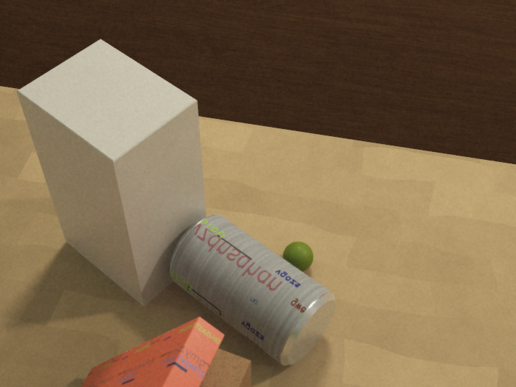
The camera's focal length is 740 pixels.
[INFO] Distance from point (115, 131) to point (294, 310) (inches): 7.1 inches
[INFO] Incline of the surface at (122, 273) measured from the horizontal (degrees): 90 deg
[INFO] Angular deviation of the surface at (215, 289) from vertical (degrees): 33 deg
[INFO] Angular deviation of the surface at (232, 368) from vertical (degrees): 90 deg
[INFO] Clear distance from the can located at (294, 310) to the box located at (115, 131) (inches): 0.2 inches
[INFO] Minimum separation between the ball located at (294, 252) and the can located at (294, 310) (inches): 0.6 inches
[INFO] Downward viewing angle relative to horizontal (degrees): 50 deg
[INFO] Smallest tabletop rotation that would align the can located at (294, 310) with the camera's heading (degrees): 50 deg
